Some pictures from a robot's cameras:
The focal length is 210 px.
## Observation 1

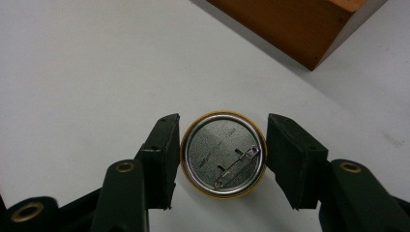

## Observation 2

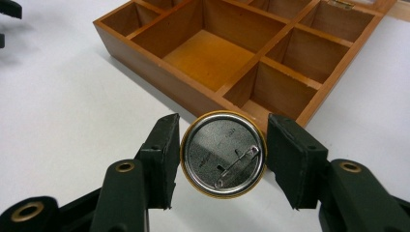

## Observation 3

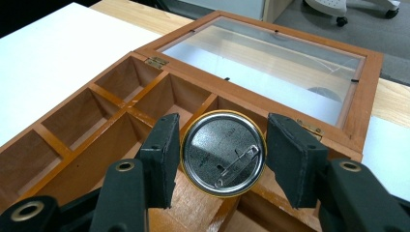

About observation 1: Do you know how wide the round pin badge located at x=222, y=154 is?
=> I'd say 0.036 m.
